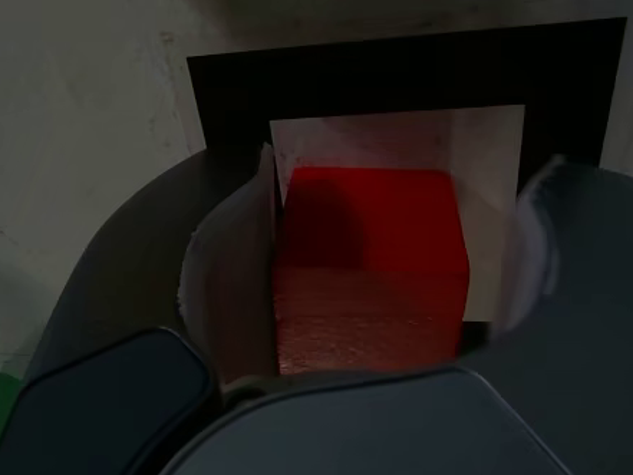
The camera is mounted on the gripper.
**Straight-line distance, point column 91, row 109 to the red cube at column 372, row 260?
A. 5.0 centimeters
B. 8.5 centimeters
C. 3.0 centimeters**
B.

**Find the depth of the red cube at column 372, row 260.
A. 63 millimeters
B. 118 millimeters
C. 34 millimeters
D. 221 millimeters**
B.

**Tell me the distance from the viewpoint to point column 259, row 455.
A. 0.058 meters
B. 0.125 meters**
A.

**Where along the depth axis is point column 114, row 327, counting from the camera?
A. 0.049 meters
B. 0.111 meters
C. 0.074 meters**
C.

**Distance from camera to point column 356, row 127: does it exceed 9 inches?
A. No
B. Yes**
A.

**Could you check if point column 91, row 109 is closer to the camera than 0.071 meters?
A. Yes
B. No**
B.

